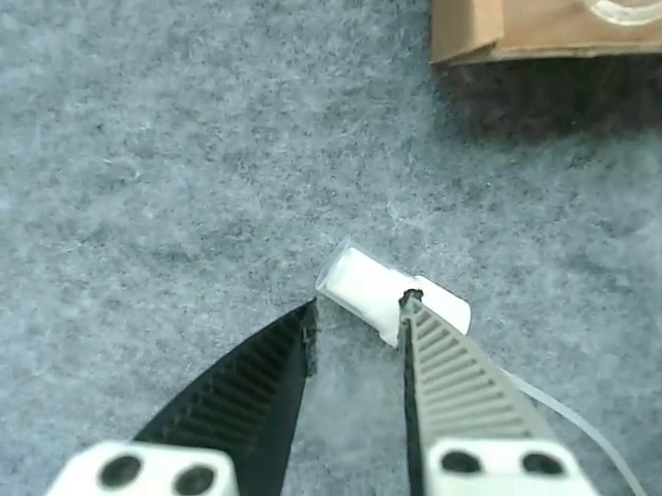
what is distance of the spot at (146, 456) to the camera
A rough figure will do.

8 cm or so.

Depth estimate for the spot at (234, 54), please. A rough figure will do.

That's 12 cm.

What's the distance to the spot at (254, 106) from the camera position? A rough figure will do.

Looks like 13 cm.

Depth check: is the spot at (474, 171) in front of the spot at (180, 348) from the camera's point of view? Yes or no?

Yes

